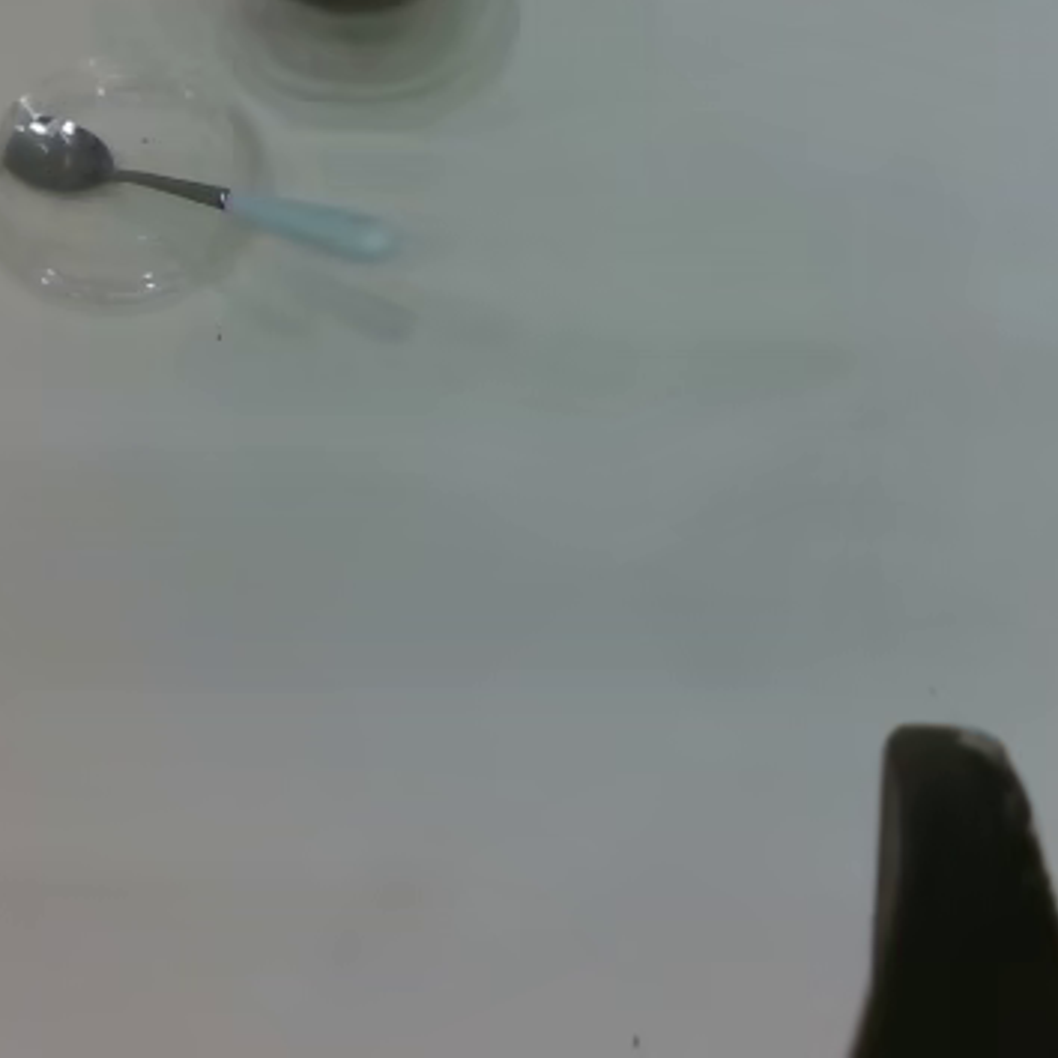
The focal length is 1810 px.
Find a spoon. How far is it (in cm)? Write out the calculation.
Position in the image: (55, 153)
Endpoints: (7, 144), (386, 229)
Apparent span = √((386 - 7)² + (229 - 144)²) = 388 px
Actual span ≈ 12.3 cm
Distance = focal length × actual span / apparent span = 1810 × 12.3 / 388 = 57.4 cm
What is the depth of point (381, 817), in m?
0.467
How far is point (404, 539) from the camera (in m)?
0.508
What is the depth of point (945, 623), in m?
0.500
